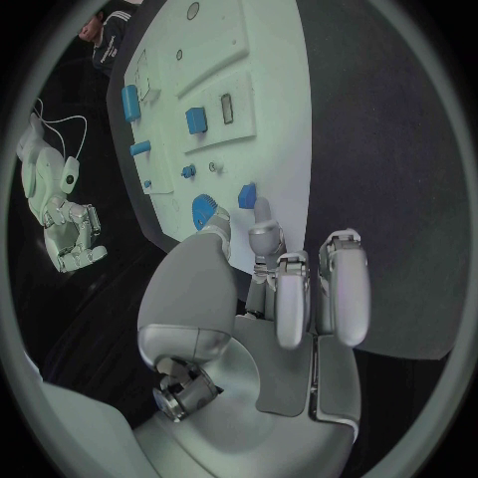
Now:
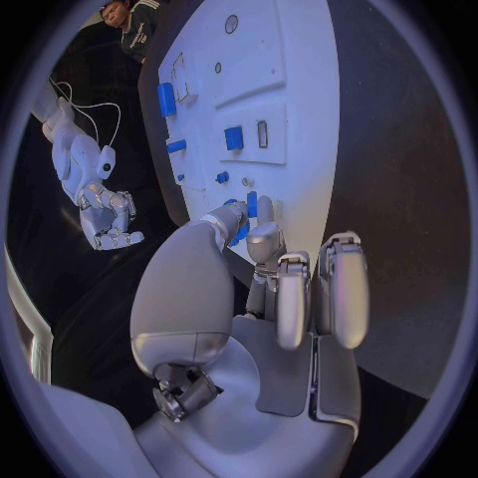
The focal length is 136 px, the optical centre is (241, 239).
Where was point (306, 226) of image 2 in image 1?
[286, 204]
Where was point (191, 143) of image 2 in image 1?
[156, 143]
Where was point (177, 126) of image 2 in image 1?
[142, 129]
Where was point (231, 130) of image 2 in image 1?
[193, 112]
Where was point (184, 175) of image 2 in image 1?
[151, 180]
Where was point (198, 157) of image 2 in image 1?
[163, 156]
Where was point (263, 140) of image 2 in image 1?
[228, 115]
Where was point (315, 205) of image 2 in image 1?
[293, 176]
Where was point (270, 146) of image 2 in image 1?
[236, 120]
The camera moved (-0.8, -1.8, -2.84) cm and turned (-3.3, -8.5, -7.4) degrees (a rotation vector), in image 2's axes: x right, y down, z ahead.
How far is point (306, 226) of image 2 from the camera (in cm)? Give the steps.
Same point in image 1: (286, 204)
Lens distortion: too large to triangulate
Estimated depth ≈ 16.2 cm
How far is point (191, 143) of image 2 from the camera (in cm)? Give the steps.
Same point in image 1: (156, 143)
Lens distortion: too large to triangulate
Estimated depth ≈ 23.1 cm
